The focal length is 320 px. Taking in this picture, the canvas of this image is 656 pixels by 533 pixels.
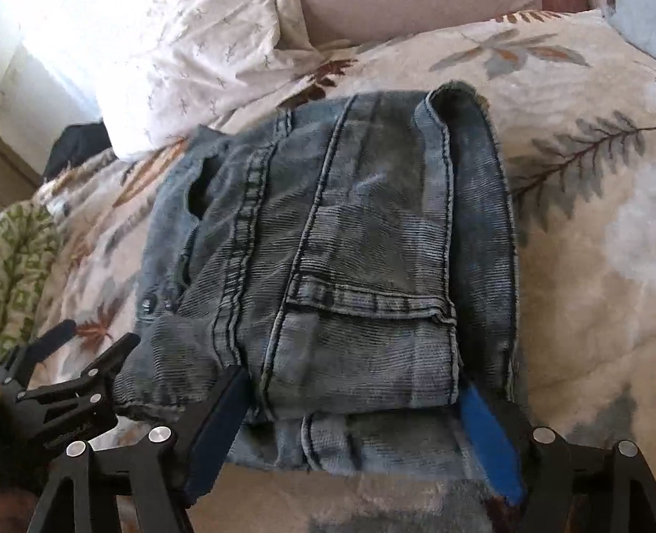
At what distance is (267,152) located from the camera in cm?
16.0

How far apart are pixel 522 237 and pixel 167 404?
18.6 centimetres

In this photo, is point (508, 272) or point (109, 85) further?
point (109, 85)

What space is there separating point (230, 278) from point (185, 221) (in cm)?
6.7

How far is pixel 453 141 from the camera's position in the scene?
14.9 centimetres

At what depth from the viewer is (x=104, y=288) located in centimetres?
30.1

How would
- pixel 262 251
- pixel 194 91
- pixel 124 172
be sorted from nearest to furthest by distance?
pixel 262 251
pixel 194 91
pixel 124 172

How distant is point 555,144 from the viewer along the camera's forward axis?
15.7 centimetres

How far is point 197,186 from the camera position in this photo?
0.180 metres

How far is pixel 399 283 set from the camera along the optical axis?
117 millimetres

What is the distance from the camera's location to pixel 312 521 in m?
0.109

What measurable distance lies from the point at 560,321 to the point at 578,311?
1.1 cm

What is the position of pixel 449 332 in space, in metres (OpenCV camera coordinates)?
(0.041, 0.022, 0.101)

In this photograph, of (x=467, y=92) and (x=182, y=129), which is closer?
(x=467, y=92)

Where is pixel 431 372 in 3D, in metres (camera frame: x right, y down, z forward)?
(0.033, 0.034, 0.094)

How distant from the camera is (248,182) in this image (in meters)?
0.154

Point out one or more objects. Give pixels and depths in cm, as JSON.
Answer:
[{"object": "pants", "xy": [331, 270], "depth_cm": 12.1}]

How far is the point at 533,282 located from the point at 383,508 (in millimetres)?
121
